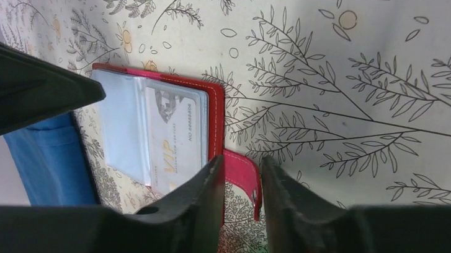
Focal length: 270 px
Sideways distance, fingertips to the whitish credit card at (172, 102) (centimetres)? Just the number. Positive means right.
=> -4.6
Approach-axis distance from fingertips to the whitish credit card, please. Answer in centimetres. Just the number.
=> 4.5
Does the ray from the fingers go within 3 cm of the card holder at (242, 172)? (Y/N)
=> Y.
